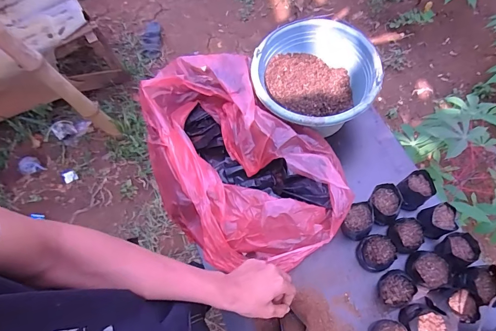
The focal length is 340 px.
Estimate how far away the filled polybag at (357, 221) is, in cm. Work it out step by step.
Endpoints: (357, 202), (357, 240)
Physical size ≈ 7.6 cm
Size in the image = 240 − 202 = 38 px
Distance = focal length × physical size / size in the image = 340 × 7.6 / 38 = 68.0 cm
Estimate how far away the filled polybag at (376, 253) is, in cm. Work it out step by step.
Endpoints: (355, 252), (397, 252)
Physical size ≈ 8.1 cm
Size in the image = 397 − 355 = 42 px
Distance = focal length × physical size / size in the image = 340 × 8.1 / 42 = 65.6 cm
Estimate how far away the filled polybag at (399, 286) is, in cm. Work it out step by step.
Endpoints: (384, 274), (408, 303)
Physical size ≈ 7.0 cm
Size in the image = √((408 − 384)² + (303 − 274)²) = 38 px
Distance = focal length × physical size / size in the image = 340 × 7.0 / 38 = 62.6 cm
